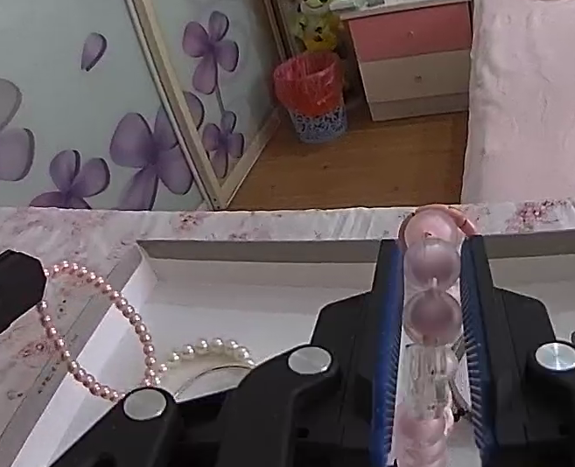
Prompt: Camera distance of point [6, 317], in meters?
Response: Its depth is about 0.161 m.

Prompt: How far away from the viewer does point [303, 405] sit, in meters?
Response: It's about 0.079 m away.

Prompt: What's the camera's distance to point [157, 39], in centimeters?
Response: Estimated at 152.6 cm.

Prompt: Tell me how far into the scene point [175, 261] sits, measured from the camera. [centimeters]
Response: Around 35.2 cm.

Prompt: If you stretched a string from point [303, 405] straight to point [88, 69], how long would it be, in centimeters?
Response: About 142.8 cm.

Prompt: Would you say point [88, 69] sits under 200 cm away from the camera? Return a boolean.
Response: True

